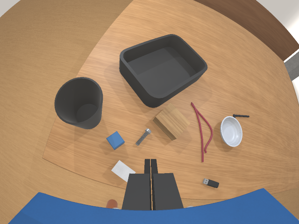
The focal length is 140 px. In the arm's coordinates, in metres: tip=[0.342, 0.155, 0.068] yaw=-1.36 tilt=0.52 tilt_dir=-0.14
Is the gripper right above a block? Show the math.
Block: at (122, 170)
Going straight down, the gripper lands at: (136, 161)
Gap right in the image ~ -0.027 m
Gap up in the image ~ -0.018 m
Image right, in the arm's axes = (cos(yaw), sin(yaw)) = (cos(-1.36), sin(-1.36)) = (0.209, -0.978)
Image up, in the arm's axes = (-sin(yaw), cos(yaw)) = (0.978, 0.209)
Move = gap right * image right + gap up * image up = -0.027 * (0.209, -0.978) + (-0.018) * (0.978, 0.209) = (-0.023, 0.023) m
Goal = tip + move = (0.342, 0.155) + (-0.023, 0.023) = (0.319, 0.178) m
Distance to move = sqrt((-0.023)**2 + 0.023**2) = 0.033 m
Lined up (within 0.02 m)? 0.033 >= 0.02, so no
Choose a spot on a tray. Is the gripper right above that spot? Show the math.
Tray: at (161, 68)
Going straight down, the gripper lands at: (136, 161)
Gap right in the image ~ 0.058 m
Gap up in the image ~ 0.228 m
Image right, in the arm's axes = (cos(yaw), sin(yaw)) = (cos(-1.36), sin(-1.36)) = (0.209, -0.978)
Image up, in the arm's axes = (-sin(yaw), cos(yaw)) = (0.978, 0.209)
Move = gap right * image right + gap up * image up = 0.058 * (0.209, -0.978) + 0.228 * (0.978, 0.209) = (0.235, -0.009) m
Goal = tip + move = (0.342, 0.155) + (0.235, -0.009) = (0.577, 0.146) m
Distance to move = sqrt(0.235**2 + (-0.009)**2) = 0.235 m
Lined up (within 0.02 m)? 0.235 >= 0.02, so no
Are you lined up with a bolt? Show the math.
Bolt: at (143, 136)
Going straight down, the gripper lands at: (136, 161)
Gap right in the image ~ 0.013 m
Gap up in the image ~ 0.050 m
Image right, in the arm's axes = (cos(yaw), sin(yaw)) = (cos(-1.36), sin(-1.36)) = (0.209, -0.978)
Image up, in the arm's axes = (-sin(yaw), cos(yaw)) = (0.978, 0.209)
Move = gap right * image right + gap up * image up = 0.013 * (0.209, -0.978) + 0.050 * (0.978, 0.209) = (0.052, -0.002) m
Goal = tip + move = (0.342, 0.155) + (0.052, -0.002) = (0.394, 0.153) m
Distance to move = sqrt(0.052**2 + (-0.002)**2) = 0.052 m
Lined up (within 0.02 m)? 0.052 >= 0.02, so no
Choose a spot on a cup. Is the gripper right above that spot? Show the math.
Cup: at (80, 102)
Going straight down, the gripper lands at: (136, 161)
Gap right in the image ~ -0.122 m
Gap up in the image ~ 0.110 m
Image right, in the arm's axes = (cos(yaw), sin(yaw)) = (cos(-1.36), sin(-1.36)) = (0.209, -0.978)
Image up, in the arm's axes = (-sin(yaw), cos(yaw)) = (0.978, 0.209)
Move = gap right * image right + gap up * image up = -0.122 * (0.209, -0.978) + 0.110 * (0.978, 0.209) = (0.082, 0.142) m
Goal = tip + move = (0.342, 0.155) + (0.082, 0.142) = (0.424, 0.297) m
Distance to move = sqrt(0.082**2 + 0.142**2) = 0.164 m
Lined up (within 0.02 m)? 0.164 >= 0.02, so no
